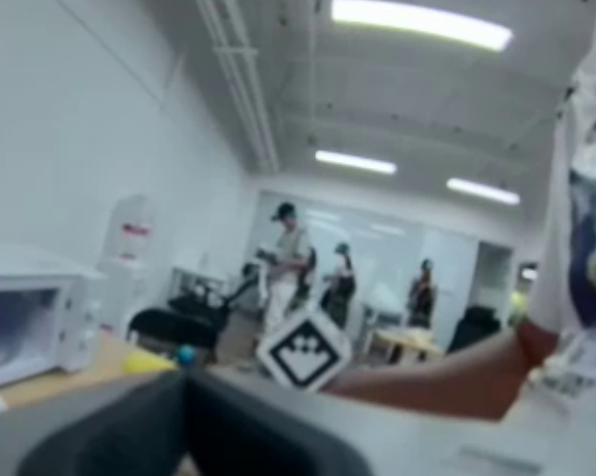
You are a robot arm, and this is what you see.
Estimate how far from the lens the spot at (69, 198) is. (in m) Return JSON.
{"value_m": 1.305}
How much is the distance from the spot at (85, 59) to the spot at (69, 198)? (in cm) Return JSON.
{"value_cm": 82.3}
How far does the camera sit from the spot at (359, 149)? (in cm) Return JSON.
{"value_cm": 602.2}
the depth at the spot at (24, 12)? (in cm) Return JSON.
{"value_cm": 69.6}
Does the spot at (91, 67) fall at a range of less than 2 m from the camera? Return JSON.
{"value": true}
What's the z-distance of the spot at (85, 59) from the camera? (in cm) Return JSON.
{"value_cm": 116.2}
